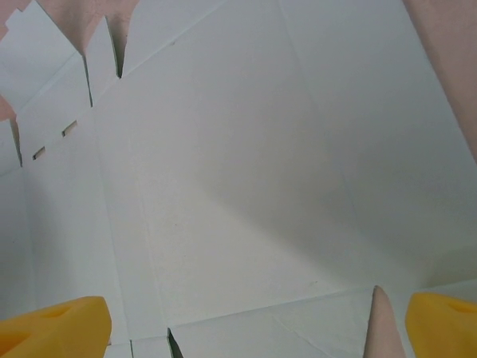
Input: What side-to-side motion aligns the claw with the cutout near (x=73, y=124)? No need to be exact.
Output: Estimate: 13 centimeters to the left.
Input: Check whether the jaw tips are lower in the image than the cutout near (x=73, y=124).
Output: Yes.
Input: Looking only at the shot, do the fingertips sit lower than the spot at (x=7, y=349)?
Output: No.
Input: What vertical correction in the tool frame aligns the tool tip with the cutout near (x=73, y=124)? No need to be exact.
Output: Offset is 2 centimeters up.
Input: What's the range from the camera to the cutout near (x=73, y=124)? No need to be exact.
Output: 22 centimeters, roughly.
